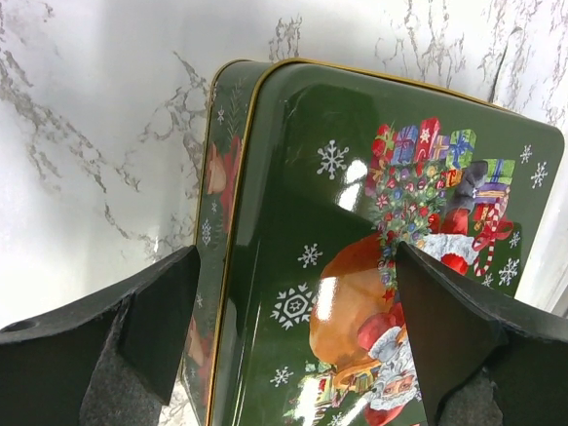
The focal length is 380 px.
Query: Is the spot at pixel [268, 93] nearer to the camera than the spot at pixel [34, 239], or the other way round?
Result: the spot at pixel [268, 93]
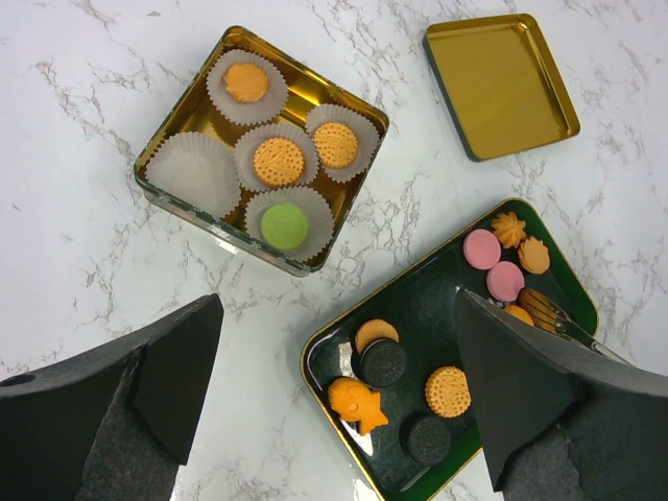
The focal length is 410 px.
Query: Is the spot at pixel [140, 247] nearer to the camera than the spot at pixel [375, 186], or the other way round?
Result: the spot at pixel [140, 247]
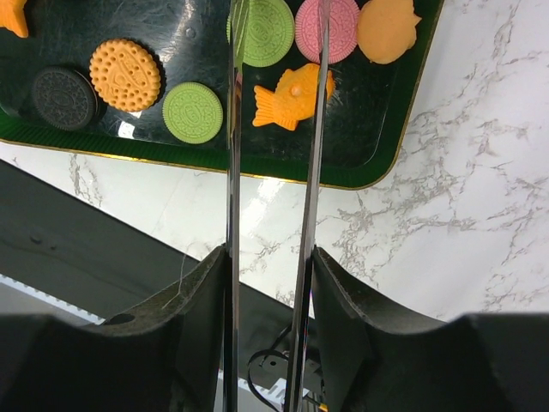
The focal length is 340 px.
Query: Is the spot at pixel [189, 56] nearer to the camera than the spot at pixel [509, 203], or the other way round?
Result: the spot at pixel [189, 56]
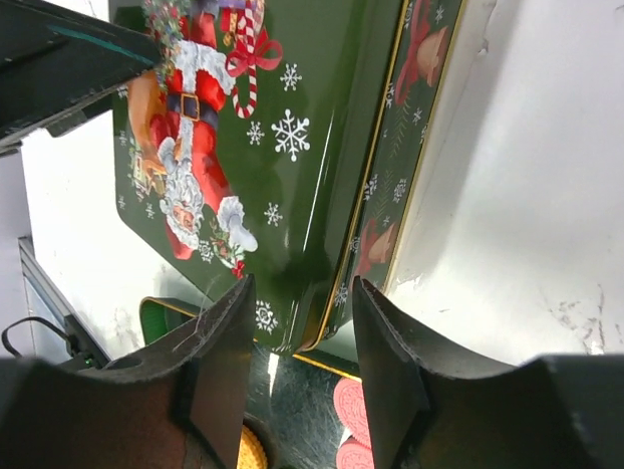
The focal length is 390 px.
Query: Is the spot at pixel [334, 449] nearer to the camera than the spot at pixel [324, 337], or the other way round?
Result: the spot at pixel [324, 337]
